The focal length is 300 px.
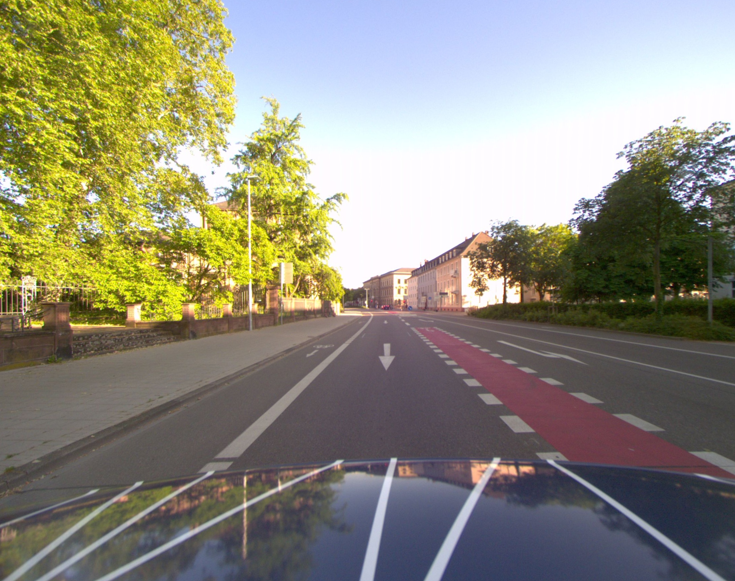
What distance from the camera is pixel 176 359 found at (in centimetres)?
931

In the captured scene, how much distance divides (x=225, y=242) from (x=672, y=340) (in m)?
21.9

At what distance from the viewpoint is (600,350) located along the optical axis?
9479 mm

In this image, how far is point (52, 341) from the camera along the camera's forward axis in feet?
26.4

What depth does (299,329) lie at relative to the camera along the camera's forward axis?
1997cm

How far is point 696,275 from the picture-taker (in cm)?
2162

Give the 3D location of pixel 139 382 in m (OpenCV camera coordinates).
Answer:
(-4.66, 1.93, 6.67)

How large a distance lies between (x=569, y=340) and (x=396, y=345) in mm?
7634

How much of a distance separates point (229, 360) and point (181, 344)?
4.50m

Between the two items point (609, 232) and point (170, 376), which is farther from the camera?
point (609, 232)

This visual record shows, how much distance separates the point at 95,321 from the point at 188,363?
13455mm

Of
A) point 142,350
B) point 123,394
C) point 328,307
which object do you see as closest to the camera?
point 123,394

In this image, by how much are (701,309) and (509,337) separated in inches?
519

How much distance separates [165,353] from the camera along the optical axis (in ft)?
34.2

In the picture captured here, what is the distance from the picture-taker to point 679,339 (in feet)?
38.8

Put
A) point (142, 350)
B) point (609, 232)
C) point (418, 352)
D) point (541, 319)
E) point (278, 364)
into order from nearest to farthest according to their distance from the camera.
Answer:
1. point (278, 364)
2. point (418, 352)
3. point (142, 350)
4. point (609, 232)
5. point (541, 319)

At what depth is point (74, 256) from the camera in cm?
2639

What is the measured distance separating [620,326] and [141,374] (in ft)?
71.6

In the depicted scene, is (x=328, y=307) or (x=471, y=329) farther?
(x=328, y=307)

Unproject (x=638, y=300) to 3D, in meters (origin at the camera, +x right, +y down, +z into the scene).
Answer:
(22.72, 0.79, 23.47)

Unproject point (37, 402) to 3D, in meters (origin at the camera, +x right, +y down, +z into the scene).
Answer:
(-5.43, 1.87, 5.51)

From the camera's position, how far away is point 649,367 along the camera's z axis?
681cm

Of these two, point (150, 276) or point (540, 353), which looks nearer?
point (540, 353)
